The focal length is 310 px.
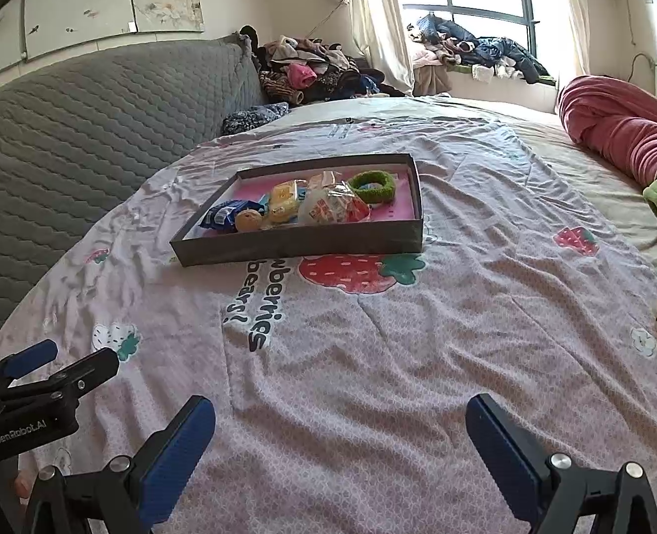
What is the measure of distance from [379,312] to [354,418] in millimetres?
91

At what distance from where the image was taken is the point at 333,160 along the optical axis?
1.605 ft

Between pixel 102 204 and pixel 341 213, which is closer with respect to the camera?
pixel 341 213

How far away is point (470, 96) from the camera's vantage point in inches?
86.71

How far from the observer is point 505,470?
64 mm

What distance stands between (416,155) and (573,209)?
28.6 cm

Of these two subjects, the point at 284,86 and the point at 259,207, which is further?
the point at 284,86

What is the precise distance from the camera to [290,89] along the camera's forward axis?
5.205ft

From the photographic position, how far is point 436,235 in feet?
1.035

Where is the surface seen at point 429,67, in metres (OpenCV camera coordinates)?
(0.825, -1.752, 2.102)

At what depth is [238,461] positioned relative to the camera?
0.142 metres

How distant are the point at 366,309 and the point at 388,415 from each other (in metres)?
0.096

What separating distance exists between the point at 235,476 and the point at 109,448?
0.379 feet

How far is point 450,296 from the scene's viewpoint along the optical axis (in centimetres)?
23.3

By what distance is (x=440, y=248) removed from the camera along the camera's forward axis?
0.295 metres

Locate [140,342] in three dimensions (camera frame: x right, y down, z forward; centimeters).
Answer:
(-18.9, 6.8, 25.5)
